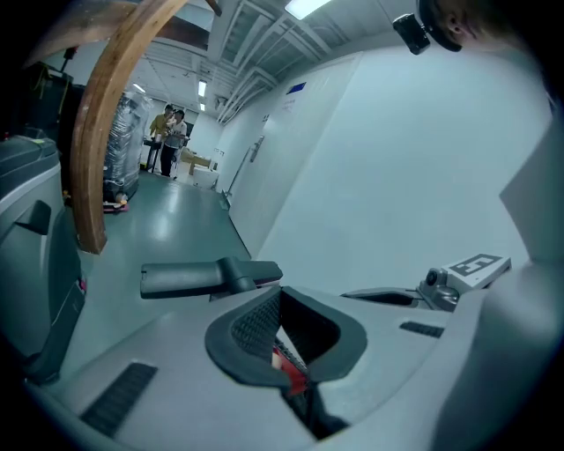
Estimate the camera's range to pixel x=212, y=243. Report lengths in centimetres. 120 centimetres
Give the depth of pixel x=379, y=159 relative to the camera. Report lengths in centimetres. 51 centimetres
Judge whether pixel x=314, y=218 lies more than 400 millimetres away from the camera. yes
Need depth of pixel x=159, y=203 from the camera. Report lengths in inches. 53 inches
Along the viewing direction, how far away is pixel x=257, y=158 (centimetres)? 145 centimetres
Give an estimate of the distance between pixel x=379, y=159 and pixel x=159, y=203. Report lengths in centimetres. 218 centimetres
